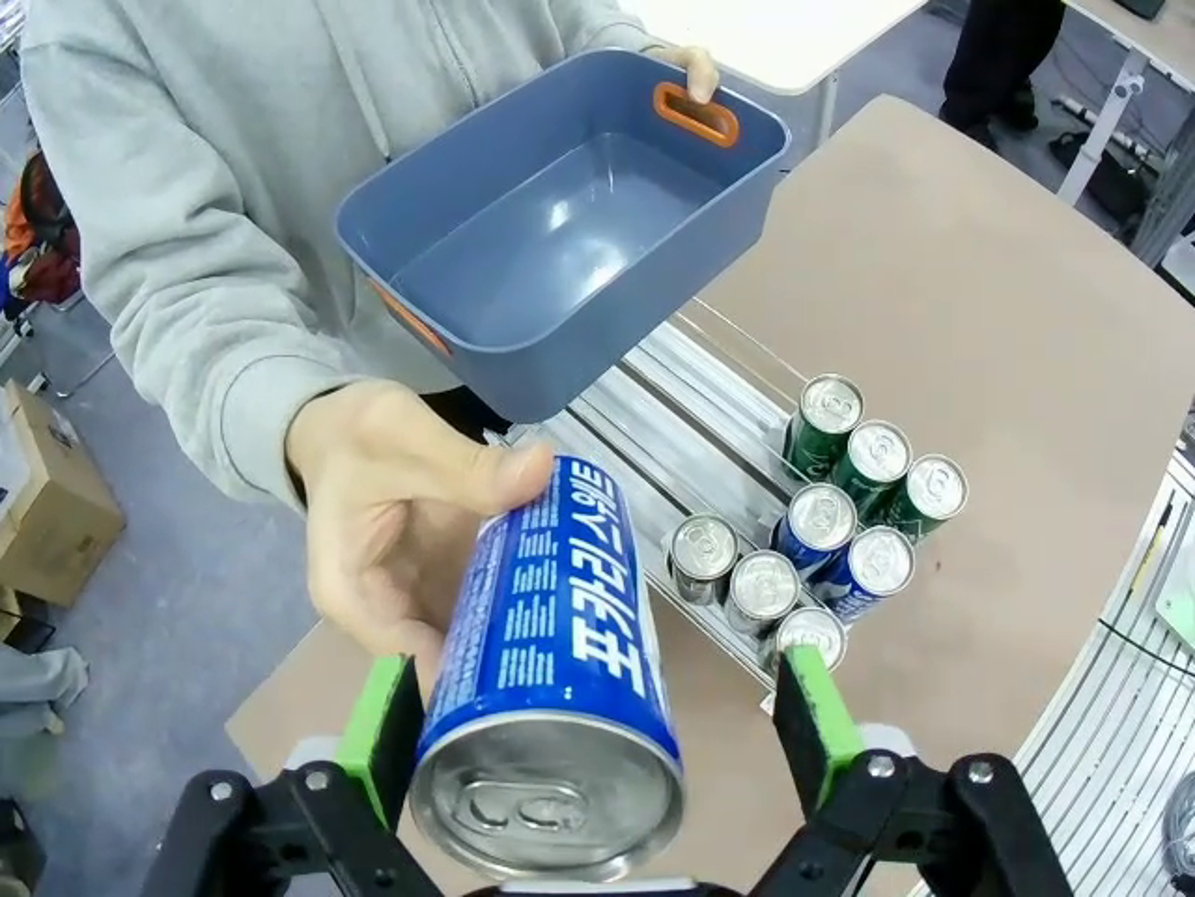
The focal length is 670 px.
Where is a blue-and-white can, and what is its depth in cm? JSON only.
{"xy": [549, 774], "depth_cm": 10.8}
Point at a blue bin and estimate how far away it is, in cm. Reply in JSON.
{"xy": [529, 242], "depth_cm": 51.2}
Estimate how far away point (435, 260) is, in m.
0.499
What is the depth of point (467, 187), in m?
0.493
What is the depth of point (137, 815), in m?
1.356
